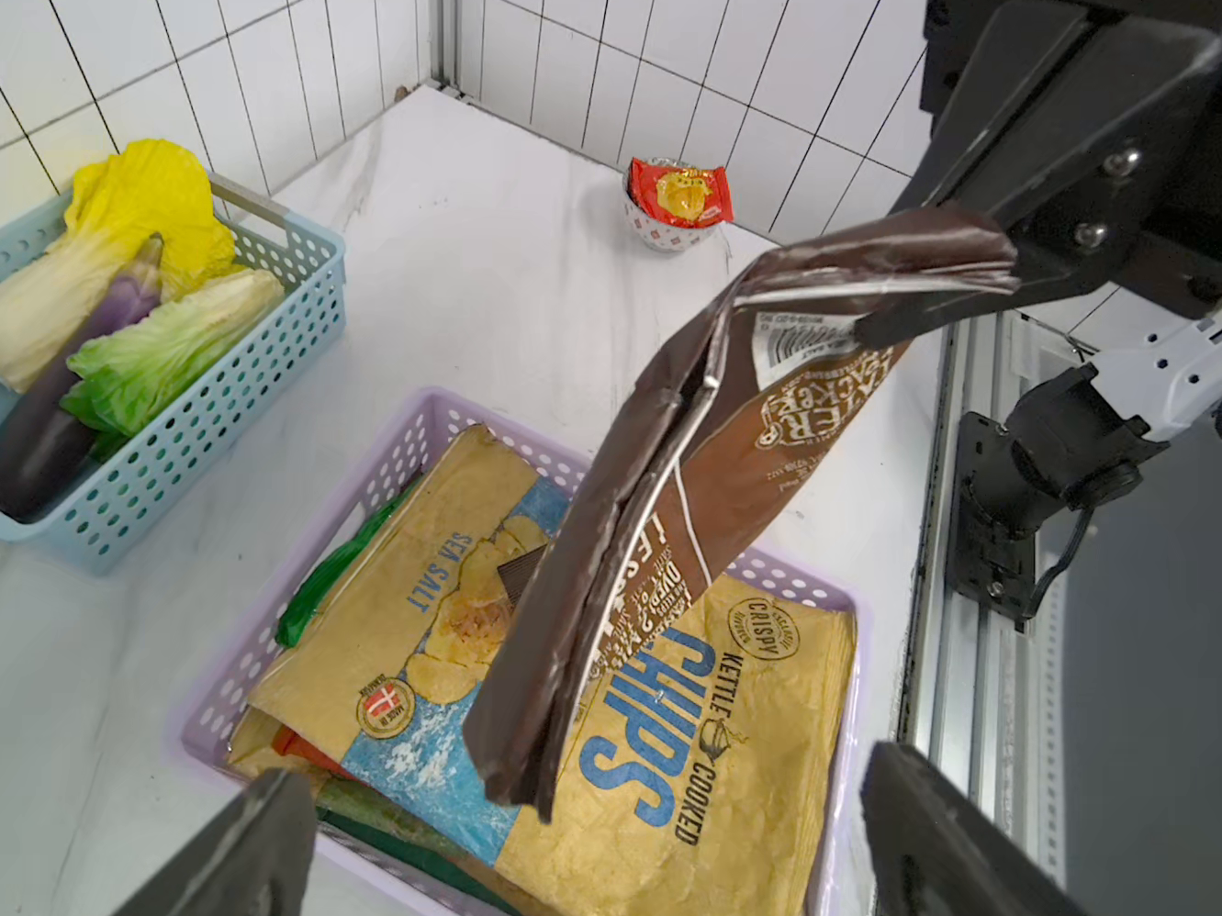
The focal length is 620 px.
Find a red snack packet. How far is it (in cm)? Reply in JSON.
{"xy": [683, 196], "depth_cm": 64.7}
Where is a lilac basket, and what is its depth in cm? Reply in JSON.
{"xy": [414, 438], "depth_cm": 44.4}
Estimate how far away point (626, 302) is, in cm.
63.1
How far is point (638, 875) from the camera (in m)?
0.295
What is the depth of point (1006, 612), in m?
0.502
